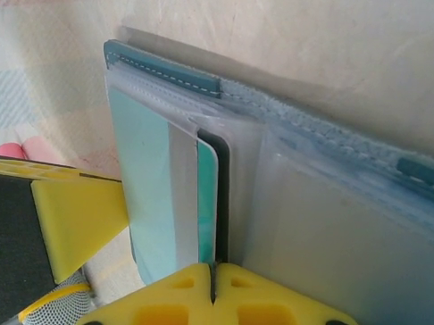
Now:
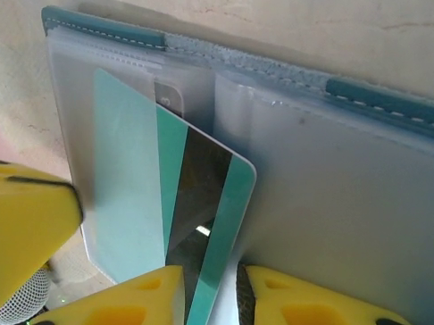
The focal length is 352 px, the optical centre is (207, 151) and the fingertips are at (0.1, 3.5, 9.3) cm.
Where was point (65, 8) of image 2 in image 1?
[126, 43]
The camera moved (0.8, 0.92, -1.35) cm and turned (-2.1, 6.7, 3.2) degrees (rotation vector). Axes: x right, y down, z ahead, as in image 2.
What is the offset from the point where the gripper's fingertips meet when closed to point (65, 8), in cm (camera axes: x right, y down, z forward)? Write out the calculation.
Same point in image 1: (126, 43)
Lens distortion: too large to triangulate
Depth by eye ~ 11.9 cm
Right of the camera = (x - centre x) * depth / focal length = (65 - 207) * 11.9 / 352 = -4.8 cm
Down from the camera = (y - centre y) * depth / focal length = (8 - 151) * 11.9 / 352 = -4.8 cm
From the fingertips = (right, down, depth) - fingertips = (-4.8, -4.8, 11.9) - (0.1, 3.5, 9.3) = (-4.9, -8.3, 2.6) cm
Between the fingers? no
